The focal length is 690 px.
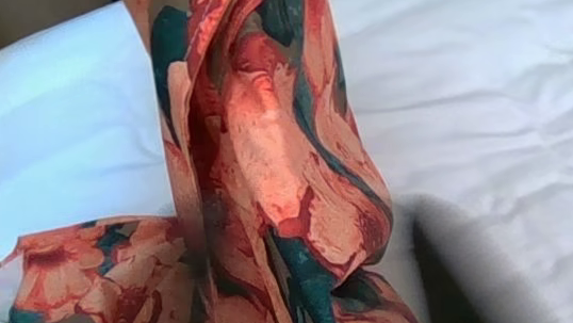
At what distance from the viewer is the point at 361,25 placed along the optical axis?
73.1 centimetres

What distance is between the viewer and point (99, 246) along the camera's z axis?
0.60 m

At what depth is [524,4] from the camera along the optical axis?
2.320 feet

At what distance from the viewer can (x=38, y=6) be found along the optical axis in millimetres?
1349

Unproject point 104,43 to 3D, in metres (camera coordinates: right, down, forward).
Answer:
(-0.209, -0.134, 0.795)

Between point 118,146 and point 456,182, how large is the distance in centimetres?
33.0

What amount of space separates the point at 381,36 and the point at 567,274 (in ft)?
1.02

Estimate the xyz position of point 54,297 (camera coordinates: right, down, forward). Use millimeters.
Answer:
(-200, 117, 573)

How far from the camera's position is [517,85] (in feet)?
2.13

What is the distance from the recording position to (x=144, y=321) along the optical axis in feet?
1.80

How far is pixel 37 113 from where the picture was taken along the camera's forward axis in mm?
754

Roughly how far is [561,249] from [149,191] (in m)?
0.36

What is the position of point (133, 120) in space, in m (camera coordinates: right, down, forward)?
(-0.158, -0.041, 0.708)

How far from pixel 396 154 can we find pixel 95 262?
0.930ft

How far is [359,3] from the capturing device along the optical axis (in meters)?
0.75

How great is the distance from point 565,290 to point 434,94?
0.746 feet

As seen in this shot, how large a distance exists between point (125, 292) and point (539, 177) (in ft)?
1.18

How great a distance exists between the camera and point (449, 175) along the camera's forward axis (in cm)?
60.0
